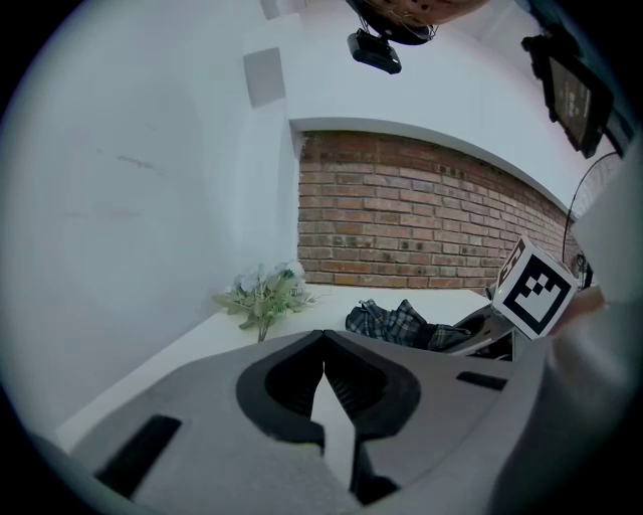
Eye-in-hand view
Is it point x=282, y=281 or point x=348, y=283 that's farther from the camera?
point x=348, y=283

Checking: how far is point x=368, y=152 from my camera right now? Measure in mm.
623 mm

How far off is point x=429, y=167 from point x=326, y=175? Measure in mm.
528 mm

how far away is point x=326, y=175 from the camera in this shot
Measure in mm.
656 mm

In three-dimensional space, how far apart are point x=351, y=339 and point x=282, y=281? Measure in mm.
246 mm

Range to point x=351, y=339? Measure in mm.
87 mm

